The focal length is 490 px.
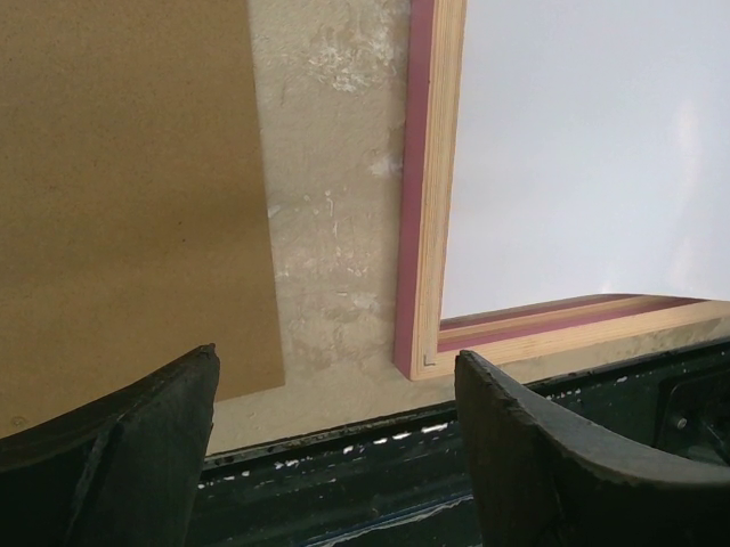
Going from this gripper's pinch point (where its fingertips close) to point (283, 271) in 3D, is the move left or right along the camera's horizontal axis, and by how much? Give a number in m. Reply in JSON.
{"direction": "left", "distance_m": 0.029}

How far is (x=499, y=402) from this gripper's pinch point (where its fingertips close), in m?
0.058

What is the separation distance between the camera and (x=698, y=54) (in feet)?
0.929

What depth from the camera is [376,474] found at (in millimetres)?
295

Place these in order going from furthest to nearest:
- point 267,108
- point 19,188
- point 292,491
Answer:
point 292,491 > point 267,108 > point 19,188

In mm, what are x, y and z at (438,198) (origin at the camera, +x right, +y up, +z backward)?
(34, 35, -229)

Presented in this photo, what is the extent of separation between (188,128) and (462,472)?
26.7cm

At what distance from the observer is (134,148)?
0.606 feet

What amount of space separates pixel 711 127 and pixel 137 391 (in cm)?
35.5

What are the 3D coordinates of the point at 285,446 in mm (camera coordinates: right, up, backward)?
(-43, -93, -263)

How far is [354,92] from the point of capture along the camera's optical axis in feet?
0.701

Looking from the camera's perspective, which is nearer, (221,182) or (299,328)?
(221,182)

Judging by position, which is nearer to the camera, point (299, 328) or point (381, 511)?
point (299, 328)

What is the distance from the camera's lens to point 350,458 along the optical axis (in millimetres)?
283

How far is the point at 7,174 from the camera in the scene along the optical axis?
172 mm

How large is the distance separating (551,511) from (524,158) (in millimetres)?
214

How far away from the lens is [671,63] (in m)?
0.278

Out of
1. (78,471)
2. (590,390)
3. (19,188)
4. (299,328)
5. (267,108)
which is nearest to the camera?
(78,471)

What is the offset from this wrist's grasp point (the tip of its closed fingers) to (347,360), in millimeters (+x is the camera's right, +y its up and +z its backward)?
(-1, -20, -108)

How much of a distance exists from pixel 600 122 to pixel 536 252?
0.079m

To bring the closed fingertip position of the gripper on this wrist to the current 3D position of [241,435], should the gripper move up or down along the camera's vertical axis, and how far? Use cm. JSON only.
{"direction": "down", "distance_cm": 5.7}

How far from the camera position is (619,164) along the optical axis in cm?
28.7

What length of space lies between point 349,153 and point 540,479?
17.0 cm

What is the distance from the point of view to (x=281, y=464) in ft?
0.871

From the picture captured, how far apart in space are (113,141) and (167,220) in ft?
0.114

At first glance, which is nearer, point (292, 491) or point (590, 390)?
point (292, 491)

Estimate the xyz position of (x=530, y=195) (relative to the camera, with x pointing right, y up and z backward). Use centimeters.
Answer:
(9.1, 4.3, -26.9)
